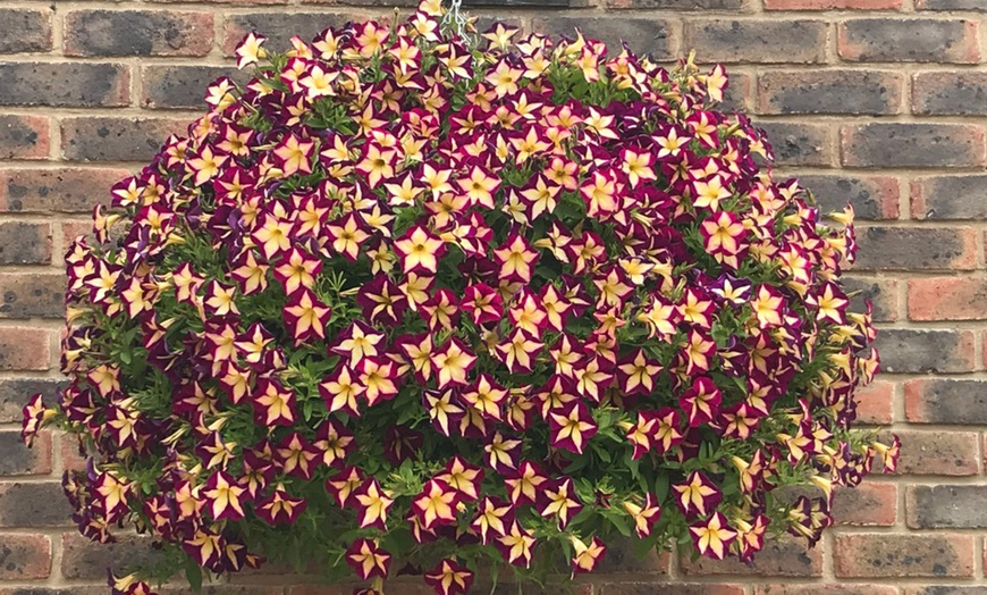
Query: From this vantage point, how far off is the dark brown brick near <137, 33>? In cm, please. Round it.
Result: 265 cm, roughly.
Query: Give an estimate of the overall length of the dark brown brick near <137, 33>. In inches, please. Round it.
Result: Probably 8 in.
